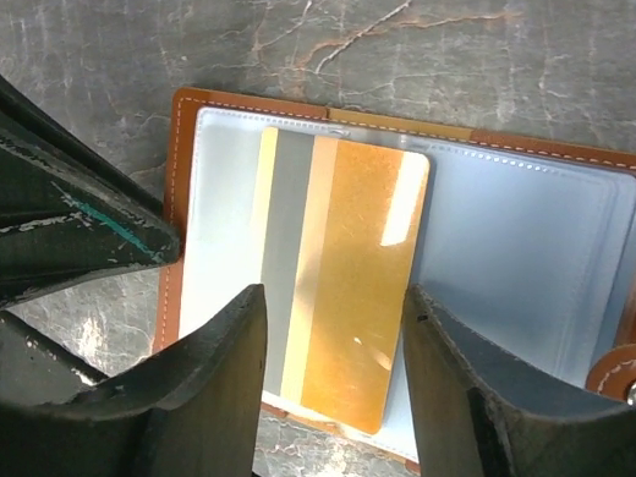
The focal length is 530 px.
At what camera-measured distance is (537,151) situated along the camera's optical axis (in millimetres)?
134

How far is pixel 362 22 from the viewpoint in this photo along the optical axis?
0.15 metres

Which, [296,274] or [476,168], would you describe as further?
[296,274]

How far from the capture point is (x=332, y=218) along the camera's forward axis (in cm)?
15.6

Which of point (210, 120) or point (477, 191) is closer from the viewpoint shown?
point (477, 191)

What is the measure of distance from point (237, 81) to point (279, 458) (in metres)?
0.14

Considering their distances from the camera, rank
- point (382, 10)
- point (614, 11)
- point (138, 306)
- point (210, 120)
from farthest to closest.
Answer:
point (138, 306)
point (210, 120)
point (382, 10)
point (614, 11)

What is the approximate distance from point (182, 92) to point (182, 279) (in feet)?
0.22

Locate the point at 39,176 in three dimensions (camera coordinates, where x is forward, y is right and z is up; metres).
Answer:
(0.151, -0.078, 0.017)

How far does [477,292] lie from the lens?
0.14 m

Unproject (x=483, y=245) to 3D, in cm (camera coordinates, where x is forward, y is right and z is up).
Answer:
(13.9, 4.4, -0.2)

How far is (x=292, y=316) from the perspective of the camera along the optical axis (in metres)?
0.17

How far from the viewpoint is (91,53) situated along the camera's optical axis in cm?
21.1

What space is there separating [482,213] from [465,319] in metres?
0.03

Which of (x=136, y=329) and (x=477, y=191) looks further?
(x=136, y=329)

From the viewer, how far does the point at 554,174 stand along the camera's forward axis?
129 millimetres

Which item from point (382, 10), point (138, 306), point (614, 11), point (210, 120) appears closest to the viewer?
point (614, 11)

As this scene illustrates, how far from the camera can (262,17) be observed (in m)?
0.17

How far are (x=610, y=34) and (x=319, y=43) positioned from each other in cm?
8.1

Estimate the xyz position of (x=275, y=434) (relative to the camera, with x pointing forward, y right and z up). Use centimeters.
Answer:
(19.4, -1.5, -7.2)

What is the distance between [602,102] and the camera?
0.13 metres

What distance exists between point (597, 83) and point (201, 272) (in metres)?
0.13

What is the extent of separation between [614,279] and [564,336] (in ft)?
0.06
